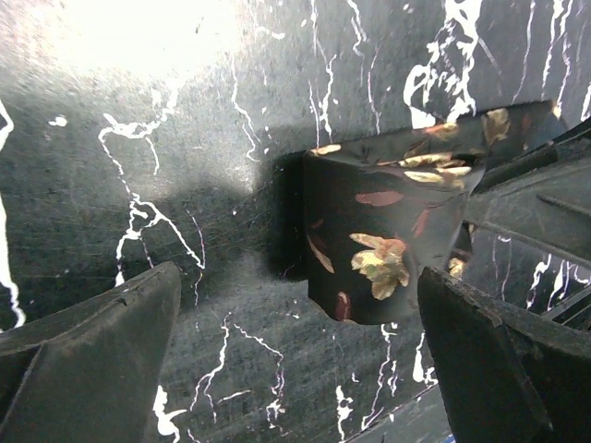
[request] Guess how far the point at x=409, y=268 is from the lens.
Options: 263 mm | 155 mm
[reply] 155 mm
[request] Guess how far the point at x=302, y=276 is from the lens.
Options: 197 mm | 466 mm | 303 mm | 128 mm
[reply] 197 mm
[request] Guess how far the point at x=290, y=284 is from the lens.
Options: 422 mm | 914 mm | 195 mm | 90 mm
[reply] 195 mm
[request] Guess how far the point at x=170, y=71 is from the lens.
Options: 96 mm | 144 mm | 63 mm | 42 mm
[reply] 144 mm
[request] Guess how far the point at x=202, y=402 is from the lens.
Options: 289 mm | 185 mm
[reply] 185 mm
